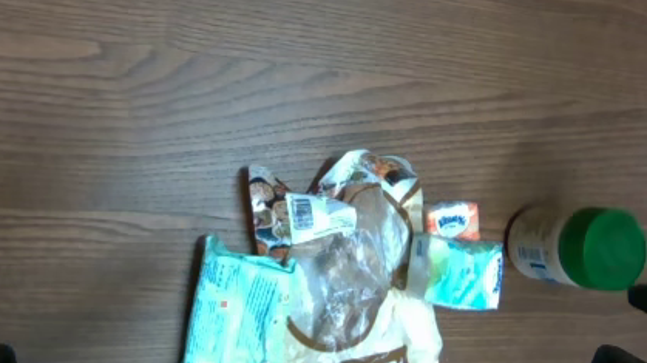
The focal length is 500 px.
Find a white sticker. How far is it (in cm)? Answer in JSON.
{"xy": [323, 215], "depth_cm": 36.5}
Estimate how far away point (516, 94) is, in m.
0.47
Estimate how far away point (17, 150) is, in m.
0.34
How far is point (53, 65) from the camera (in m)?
0.35
